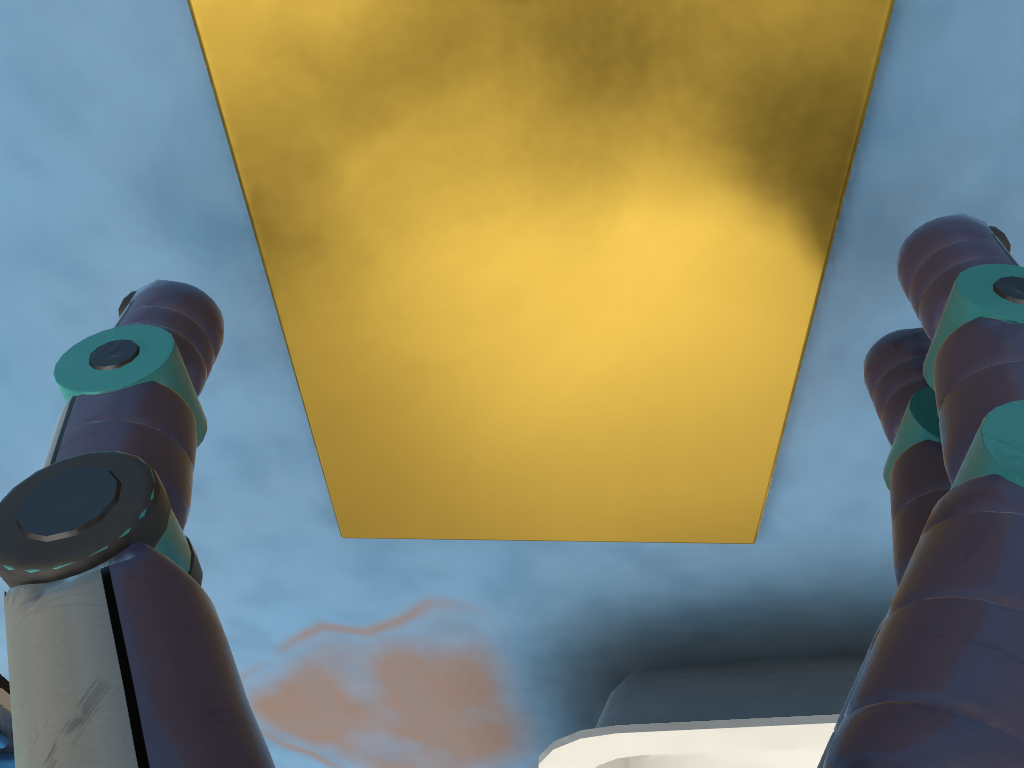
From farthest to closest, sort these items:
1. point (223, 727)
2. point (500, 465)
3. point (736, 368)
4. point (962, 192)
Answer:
point (500, 465) → point (736, 368) → point (962, 192) → point (223, 727)

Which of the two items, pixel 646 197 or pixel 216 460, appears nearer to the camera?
pixel 646 197

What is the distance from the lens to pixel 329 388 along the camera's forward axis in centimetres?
15.3

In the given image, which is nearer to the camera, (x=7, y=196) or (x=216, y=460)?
(x=7, y=196)

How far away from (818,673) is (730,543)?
0.185ft

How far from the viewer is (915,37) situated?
10.9cm

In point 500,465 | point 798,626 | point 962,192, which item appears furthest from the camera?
point 798,626

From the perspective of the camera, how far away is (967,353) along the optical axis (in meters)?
0.083

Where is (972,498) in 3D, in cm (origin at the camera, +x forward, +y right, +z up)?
(6.6, 4.0, -1.0)

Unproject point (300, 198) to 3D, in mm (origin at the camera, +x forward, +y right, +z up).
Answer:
(127, -36, 31)

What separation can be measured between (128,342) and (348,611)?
127 millimetres

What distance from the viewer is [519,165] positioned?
121mm

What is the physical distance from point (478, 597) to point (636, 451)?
7.0 centimetres

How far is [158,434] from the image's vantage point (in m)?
0.092

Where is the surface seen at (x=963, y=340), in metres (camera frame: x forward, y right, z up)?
(0.085, 0.051, 0.005)

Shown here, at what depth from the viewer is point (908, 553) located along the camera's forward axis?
0.290 feet

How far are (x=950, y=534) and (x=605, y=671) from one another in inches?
6.87

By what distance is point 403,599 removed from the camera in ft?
0.669

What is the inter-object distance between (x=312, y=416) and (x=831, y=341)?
0.345 feet

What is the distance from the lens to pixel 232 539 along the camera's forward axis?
0.627 ft

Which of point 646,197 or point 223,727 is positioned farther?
point 646,197

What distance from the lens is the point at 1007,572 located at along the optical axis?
5.7 cm
